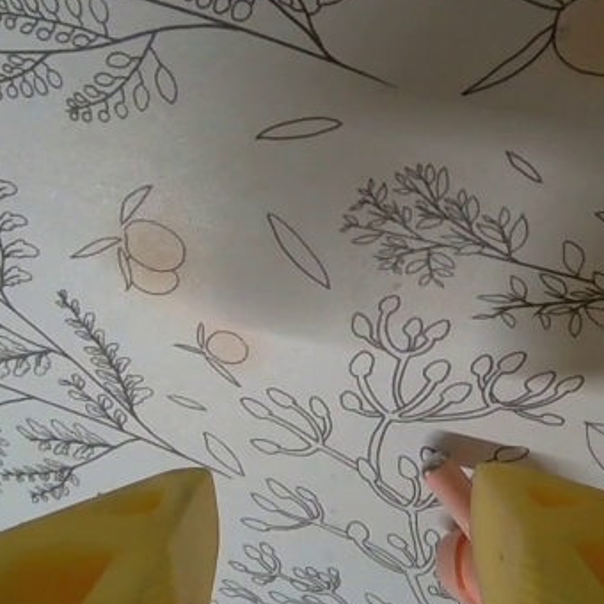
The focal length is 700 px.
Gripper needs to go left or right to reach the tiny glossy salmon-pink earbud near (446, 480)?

right

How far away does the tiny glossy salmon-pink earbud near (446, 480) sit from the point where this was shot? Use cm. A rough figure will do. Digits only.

11

